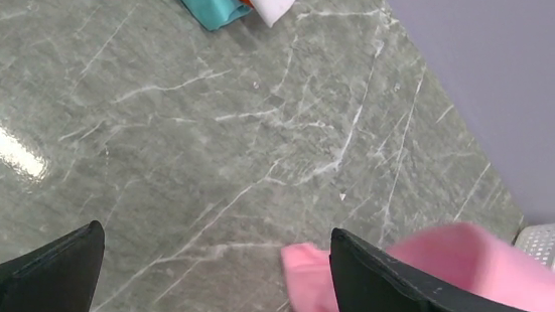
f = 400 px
To reach the cloth at x=214, y=5, the hand has to go left.
The cloth at x=214, y=5 lies ahead of the gripper tips, along the gripper axis, by 11 inches.
